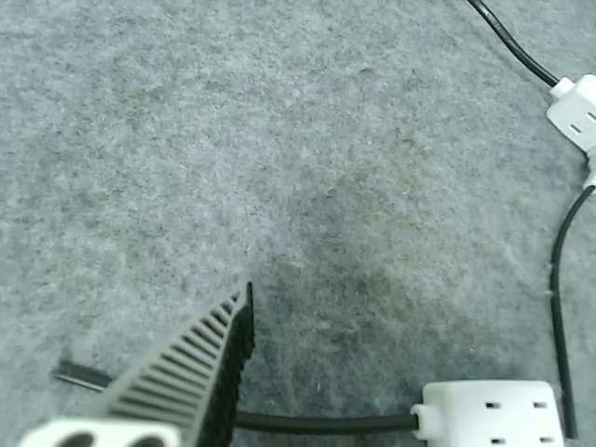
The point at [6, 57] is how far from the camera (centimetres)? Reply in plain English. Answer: In camera coordinates, the point at [6, 57] has a depth of 17.7 centimetres.
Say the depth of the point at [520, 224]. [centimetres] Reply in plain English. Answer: Looking through the camera, the point at [520, 224] is about 21.5 centimetres away.
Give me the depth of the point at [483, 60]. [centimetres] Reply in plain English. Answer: The camera is separated from the point at [483, 60] by 25.8 centimetres.
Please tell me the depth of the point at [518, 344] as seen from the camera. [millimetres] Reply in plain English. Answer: Seen from the camera, the point at [518, 344] lies at a depth of 189 millimetres.
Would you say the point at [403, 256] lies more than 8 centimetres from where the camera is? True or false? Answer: True
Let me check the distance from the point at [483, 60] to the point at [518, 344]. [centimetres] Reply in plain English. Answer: The actual distance between the point at [483, 60] and the point at [518, 344] is close to 17.0 centimetres.
